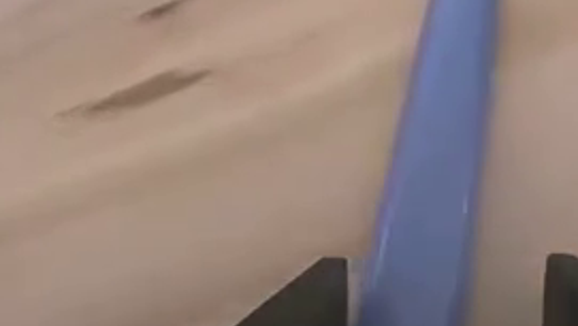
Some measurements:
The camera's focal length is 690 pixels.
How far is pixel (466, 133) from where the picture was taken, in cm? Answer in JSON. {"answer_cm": 12.2}
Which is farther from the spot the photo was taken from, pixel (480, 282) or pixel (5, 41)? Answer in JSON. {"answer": "pixel (5, 41)"}
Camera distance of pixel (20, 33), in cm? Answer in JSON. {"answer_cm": 16.9}
